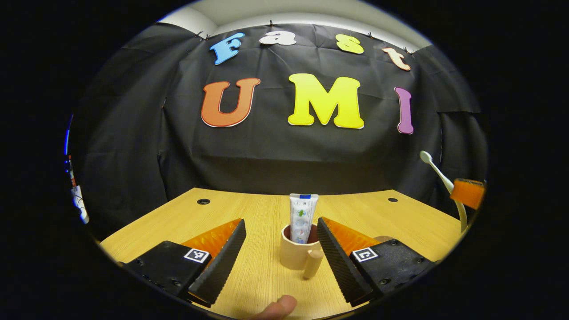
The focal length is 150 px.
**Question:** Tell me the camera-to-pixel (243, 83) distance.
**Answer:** About 55.5cm.

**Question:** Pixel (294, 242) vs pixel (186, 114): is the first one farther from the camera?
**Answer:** No

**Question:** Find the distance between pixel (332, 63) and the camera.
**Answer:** 51.9cm or so.

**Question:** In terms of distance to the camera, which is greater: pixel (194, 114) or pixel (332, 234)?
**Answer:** My answer is pixel (194, 114).

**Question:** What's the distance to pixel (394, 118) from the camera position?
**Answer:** That's 50.8cm.

